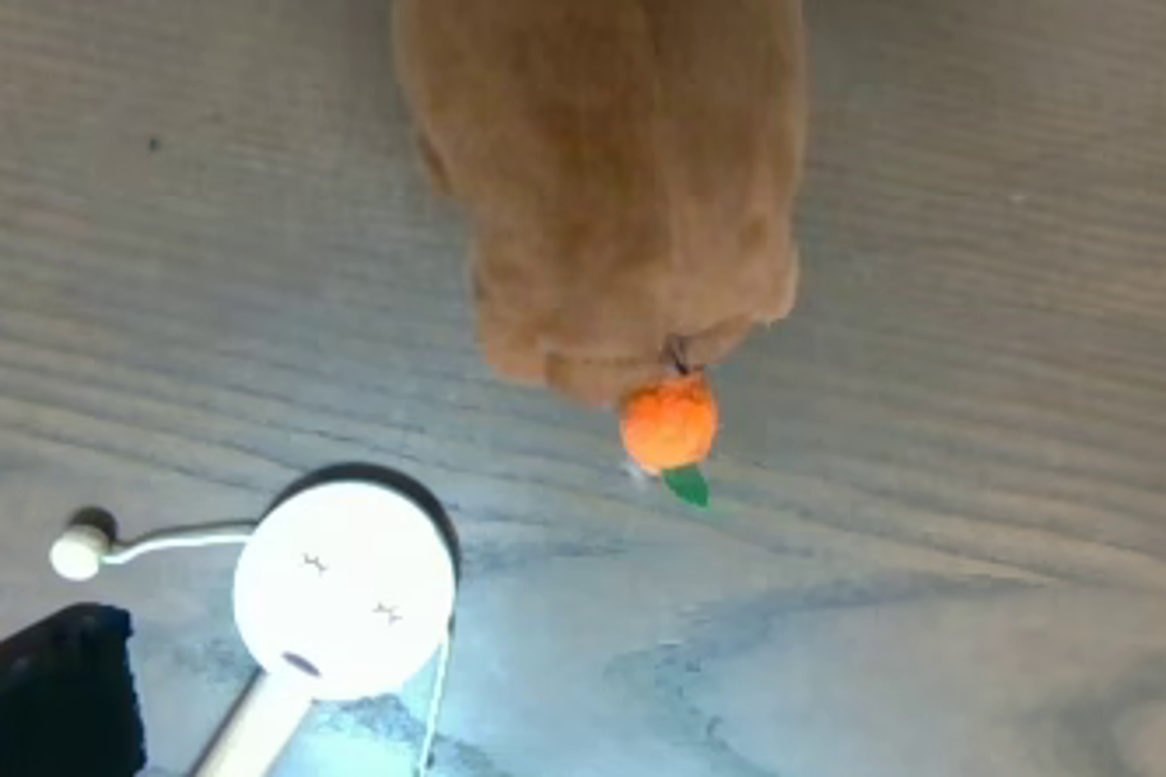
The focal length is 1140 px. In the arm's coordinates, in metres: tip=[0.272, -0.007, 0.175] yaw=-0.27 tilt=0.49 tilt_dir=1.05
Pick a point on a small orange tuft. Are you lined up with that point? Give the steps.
Small orange tuft: pixel (667, 407)
Where the gripper would land: (558, 414)
Offset right in the picture ~ 0.020 m
Offset up in the picture ~ 0.008 m
Picture right, in the arm's axes = (cos(yaw), sin(yaw)) = (cos(-0.27), sin(-0.27)) = (0.964, -0.267)
Picture up, in the arm's axes = (-sin(yaw), cos(yaw)) = (0.267, 0.964)
Move = offset right * picture right + offset up * picture up = 0.020 * (0.964, -0.267) + 0.008 * (0.267, 0.964) = (0.021, 0.002) m
Goal = tip + move = (0.272, -0.007) + (0.021, 0.002) = (0.293, -0.005) m
Length of the move = sqrt(0.021**2 + 0.002**2) = 0.021 m
Lined up (within 0.02 m)? 0.021 >= 0.02, so no
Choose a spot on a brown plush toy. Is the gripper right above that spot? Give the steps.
Brown plush toy: pixel (597, 8)
Where the gripper would land: (558, 414)
Offset right in the picture ~ 0.002 m
Offset up in the picture ~ 0.080 m
Picture right, in the arm's axes = (cos(yaw), sin(yaw)) = (cos(-0.27), sin(-0.27)) = (0.964, -0.267)
Picture up, in the arm's axes = (-sin(yaw), cos(yaw)) = (0.267, 0.964)
Move = offset right * picture right + offset up * picture up = 0.002 * (0.964, -0.267) + 0.080 * (0.267, 0.964) = (0.023, 0.077) m
Goal = tip + move = (0.272, -0.007) + (0.023, 0.077) = (0.295, 0.070) m
Length of the move = sqrt(0.023**2 + 0.077**2) = 0.080 m
Lined up (within 0.02 m)? 0.080 >= 0.02, so no
